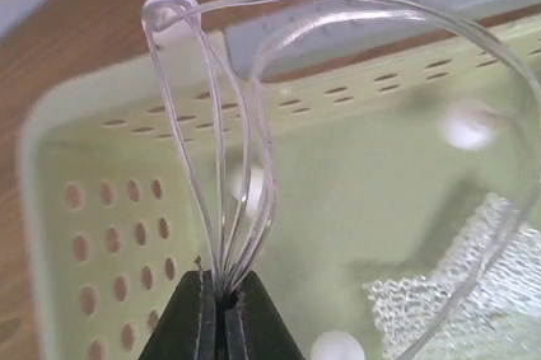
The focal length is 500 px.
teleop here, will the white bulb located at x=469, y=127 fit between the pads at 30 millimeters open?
yes
